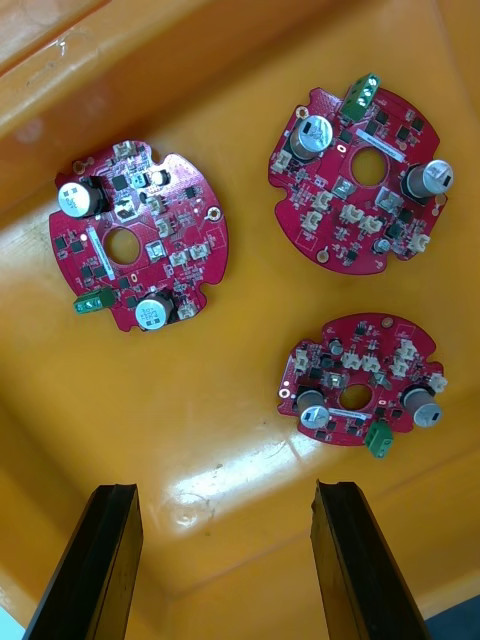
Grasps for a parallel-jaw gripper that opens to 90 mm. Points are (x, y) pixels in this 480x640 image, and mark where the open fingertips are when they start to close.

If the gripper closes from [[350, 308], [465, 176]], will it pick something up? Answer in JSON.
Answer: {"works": false, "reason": "slips"}

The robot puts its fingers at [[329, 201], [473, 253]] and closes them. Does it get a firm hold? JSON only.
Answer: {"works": false, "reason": "finger_hits_object"}

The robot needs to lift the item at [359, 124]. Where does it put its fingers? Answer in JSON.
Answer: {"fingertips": [[281, 255], [394, 108]]}

